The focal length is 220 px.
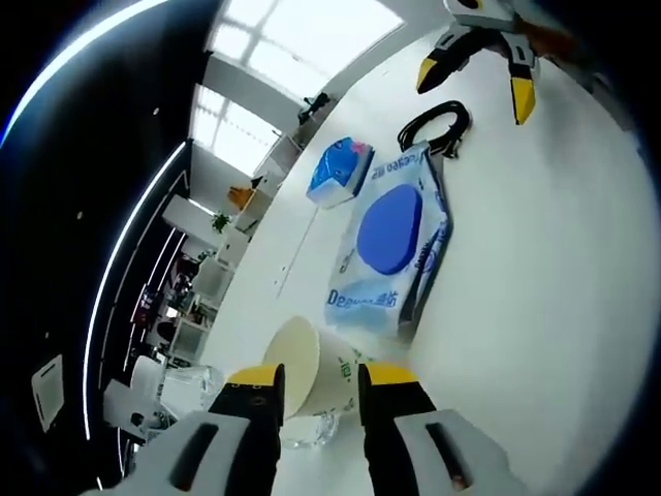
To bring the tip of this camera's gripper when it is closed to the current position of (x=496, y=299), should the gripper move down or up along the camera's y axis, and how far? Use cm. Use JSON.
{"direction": "up", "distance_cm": 2.4}

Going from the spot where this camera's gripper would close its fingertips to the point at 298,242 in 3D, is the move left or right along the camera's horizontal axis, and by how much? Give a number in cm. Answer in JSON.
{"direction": "left", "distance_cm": 5.9}

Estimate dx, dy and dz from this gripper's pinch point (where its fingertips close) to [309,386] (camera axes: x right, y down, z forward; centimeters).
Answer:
(-0.7, 1.6, -2.1)

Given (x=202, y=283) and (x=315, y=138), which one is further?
(x=202, y=283)

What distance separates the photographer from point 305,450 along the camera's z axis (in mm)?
177

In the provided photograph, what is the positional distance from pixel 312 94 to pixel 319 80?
260mm

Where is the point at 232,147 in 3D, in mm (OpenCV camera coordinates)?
(-1860, -2270, 3606)

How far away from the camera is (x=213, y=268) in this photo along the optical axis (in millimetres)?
2486

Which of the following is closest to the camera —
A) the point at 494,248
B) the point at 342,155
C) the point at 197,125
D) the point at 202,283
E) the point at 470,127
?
the point at 494,248

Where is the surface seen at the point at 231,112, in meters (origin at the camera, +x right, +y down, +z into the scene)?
(-1.584, -2.496, 2.753)

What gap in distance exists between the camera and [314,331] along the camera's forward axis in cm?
12.7

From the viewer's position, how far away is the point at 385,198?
0.835ft

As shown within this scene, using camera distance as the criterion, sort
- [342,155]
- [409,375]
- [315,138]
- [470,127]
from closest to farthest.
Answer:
[409,375], [470,127], [342,155], [315,138]

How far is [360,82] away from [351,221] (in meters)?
1.67

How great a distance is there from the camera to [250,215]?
341.8cm

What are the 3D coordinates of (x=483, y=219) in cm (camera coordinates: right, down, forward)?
(13.8, -3.8, 15.5)

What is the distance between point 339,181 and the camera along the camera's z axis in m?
0.35

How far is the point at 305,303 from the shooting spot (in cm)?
33.1

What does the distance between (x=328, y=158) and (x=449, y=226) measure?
0.27 m

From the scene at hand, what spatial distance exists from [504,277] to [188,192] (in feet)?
22.06

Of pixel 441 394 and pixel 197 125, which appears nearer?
pixel 441 394

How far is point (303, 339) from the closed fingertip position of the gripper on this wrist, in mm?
14

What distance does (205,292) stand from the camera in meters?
2.46

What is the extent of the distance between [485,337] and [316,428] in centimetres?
18.9

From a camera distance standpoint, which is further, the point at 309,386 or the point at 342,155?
the point at 342,155

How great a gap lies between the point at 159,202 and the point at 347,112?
4.87m

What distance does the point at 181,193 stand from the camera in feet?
15.26
